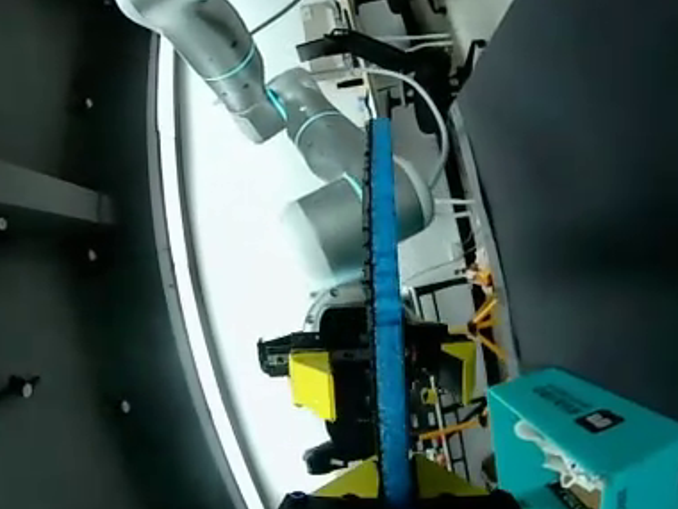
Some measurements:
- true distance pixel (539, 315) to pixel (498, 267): 20.8cm
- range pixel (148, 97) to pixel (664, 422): 392.3cm
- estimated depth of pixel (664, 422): 30.3cm
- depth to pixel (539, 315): 68.4cm
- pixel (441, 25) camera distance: 273.6cm
